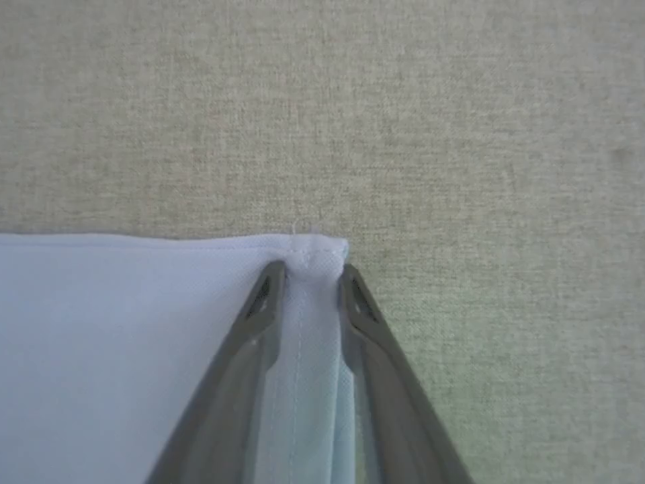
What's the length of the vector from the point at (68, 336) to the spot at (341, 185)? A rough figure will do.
The distance from the point at (68, 336) to the spot at (341, 185) is 96 mm.

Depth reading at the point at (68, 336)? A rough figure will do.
From the lens, the point at (68, 336) is about 95 mm away.

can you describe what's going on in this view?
a dark two-fingered gripper is positioned around the corner of a piece of pale, whitish fabric with stitched edges. the fabric lies on a beige-grey woven surface, and nothing else is sitting around it.

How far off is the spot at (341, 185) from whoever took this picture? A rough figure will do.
The image puts the spot at (341, 185) at a depth of 106 mm.

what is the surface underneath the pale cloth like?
a beige-grey woven surface

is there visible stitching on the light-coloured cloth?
yes, you can see stitching along its edges.

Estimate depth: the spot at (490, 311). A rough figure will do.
From where the picture was taken, the spot at (490, 311) is about 105 mm away.

